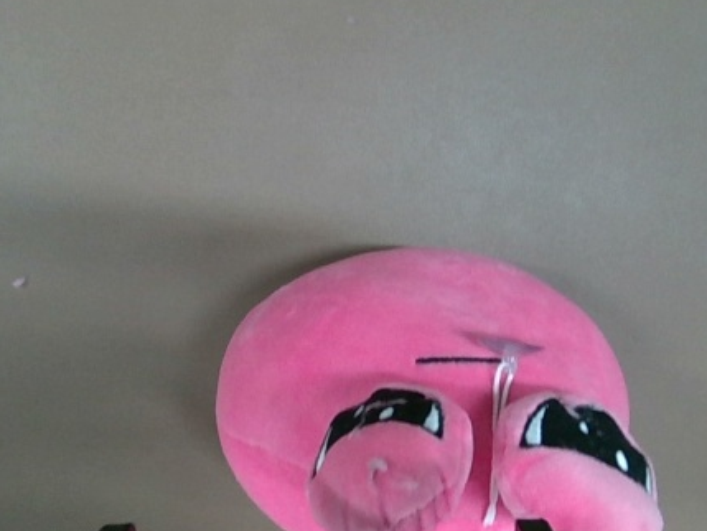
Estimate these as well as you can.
**Which object has the greater depth, the surface at (x=543, y=467) or the surface at (x=605, y=195)?**
The surface at (x=605, y=195).

**Depth of the surface at (x=589, y=439) from the viewer?**
19.9 centimetres.

**In the actual world, the surface at (x=589, y=439) is how far from the surface at (x=605, y=195)?**
18.9 centimetres.

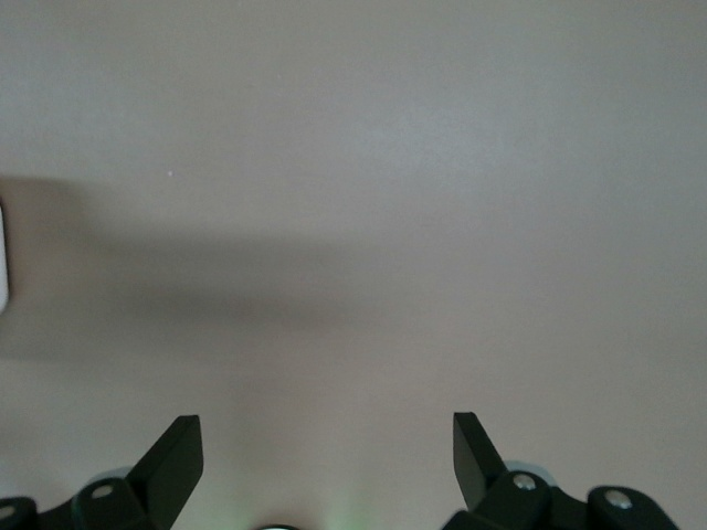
**Depth of the surface at (x=125, y=331) from the viewer?**
60.6 centimetres.

**In the actual world, the surface at (x=113, y=511) is how far from the surface at (x=125, y=331)?**
57.9 centimetres.

